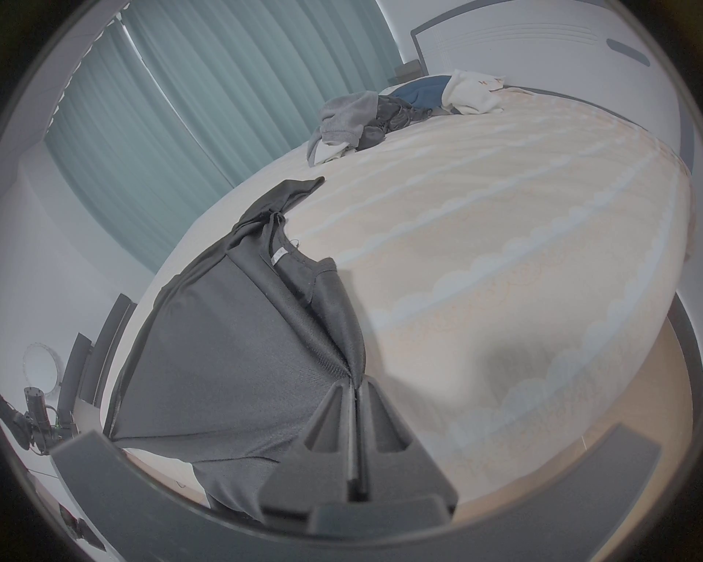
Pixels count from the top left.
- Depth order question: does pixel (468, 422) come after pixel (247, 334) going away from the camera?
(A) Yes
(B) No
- (B)
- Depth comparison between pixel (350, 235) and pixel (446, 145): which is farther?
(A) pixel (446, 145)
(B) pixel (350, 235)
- (A)
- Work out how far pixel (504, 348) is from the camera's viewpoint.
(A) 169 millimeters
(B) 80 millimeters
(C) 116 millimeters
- (B)
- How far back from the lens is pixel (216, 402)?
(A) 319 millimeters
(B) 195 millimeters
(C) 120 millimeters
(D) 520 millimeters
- (C)
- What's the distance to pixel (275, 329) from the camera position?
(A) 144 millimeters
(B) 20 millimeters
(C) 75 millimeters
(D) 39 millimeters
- (A)
